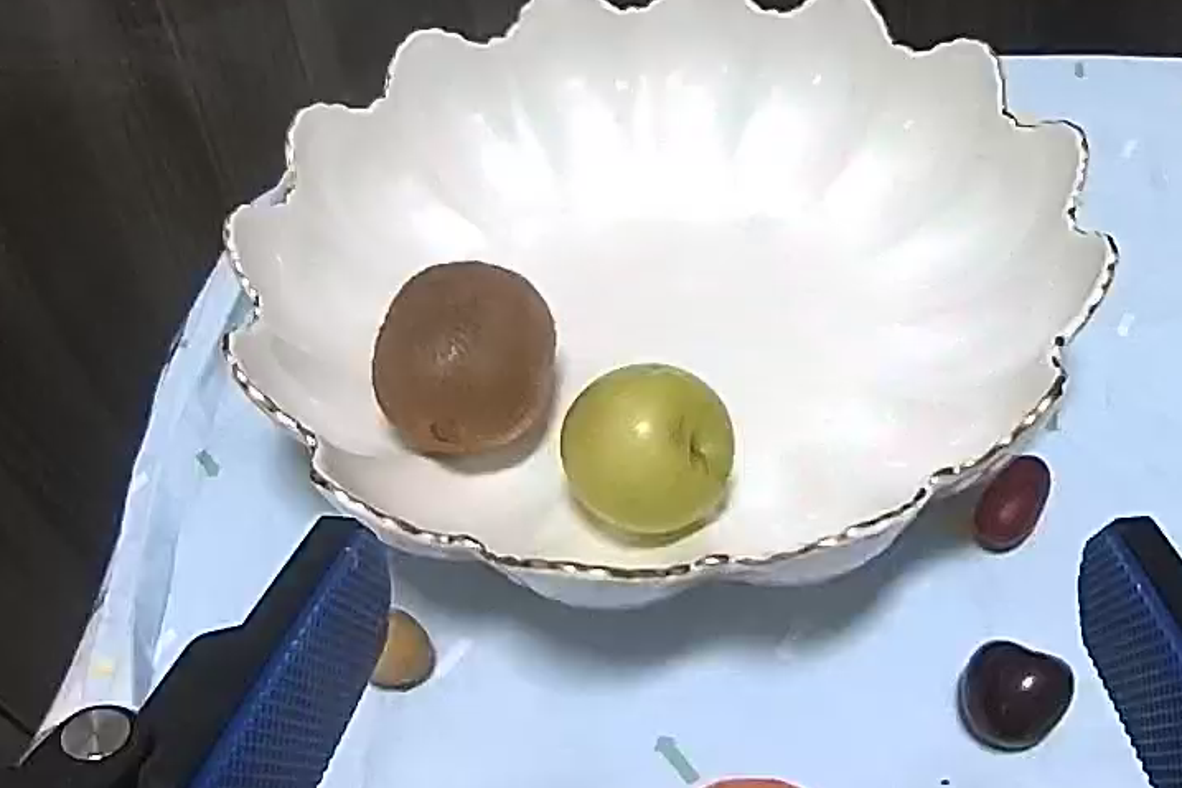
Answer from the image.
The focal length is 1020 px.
[request] How wide is the green fruit at x=648, y=442 from the gripper's point of view? Report lengths in inches. Tell me briefly.
[reply] 1.8 inches, roughly.
[request] How wide is the brown kiwi at x=465, y=337 from the gripper's point of view? Report lengths in inches. Answer in a sentence.
[reply] I'd put it at 2.2 inches.
[request] I'm trying to figure out if the brown kiwi at x=465, y=337 or the white scalloped bowl is closer to the camera. Which? Tell me briefly.
[reply] The brown kiwi, I think.
[request] The green fruit at x=648, y=442 is how far from the camera? Report lengths in inches. Tell me briefly.
[reply] Somewhere near 10.3 inches.
